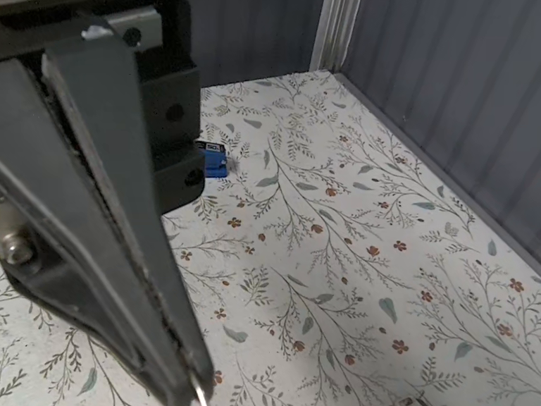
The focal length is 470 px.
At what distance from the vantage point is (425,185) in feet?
2.322

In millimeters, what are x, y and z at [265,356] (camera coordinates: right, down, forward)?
(-6, 145, 471)

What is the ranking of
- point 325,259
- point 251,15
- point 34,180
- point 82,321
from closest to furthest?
point 34,180 < point 82,321 < point 325,259 < point 251,15

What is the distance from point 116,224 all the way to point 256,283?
43.8cm

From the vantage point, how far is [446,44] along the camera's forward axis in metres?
0.721

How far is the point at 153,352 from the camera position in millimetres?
92

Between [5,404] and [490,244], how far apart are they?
0.584 metres

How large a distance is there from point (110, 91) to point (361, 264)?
19.45 inches

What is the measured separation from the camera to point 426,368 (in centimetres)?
49.0

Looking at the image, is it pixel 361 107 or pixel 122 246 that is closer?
pixel 122 246

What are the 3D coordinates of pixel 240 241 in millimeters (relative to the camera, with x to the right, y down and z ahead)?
(-38, 44, 573)

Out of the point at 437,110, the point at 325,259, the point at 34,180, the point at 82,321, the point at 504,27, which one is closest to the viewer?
the point at 34,180

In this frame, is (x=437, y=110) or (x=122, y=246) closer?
(x=122, y=246)

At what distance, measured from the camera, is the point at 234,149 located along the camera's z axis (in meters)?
0.696

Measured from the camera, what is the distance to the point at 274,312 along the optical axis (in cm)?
50.9

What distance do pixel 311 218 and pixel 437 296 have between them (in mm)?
177

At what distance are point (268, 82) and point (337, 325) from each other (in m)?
0.470

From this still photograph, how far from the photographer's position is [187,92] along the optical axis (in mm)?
159

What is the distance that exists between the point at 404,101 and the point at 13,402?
69.4 cm

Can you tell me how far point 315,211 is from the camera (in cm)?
62.9

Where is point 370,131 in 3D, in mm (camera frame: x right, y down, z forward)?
(161, -108, 787)

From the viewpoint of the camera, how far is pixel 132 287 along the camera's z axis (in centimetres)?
9.6

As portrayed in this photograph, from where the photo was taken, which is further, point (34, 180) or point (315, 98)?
point (315, 98)
